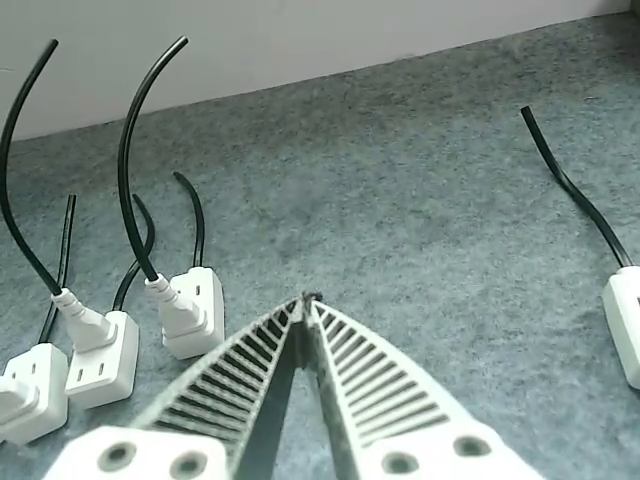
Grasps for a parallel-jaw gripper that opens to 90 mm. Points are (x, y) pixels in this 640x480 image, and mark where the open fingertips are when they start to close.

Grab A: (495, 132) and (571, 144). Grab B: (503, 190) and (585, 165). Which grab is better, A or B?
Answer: A

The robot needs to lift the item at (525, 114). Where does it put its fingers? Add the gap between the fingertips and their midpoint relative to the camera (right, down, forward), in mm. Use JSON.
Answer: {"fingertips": [[519, 156], [560, 143]], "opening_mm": 28, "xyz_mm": [143, -58, 293]}

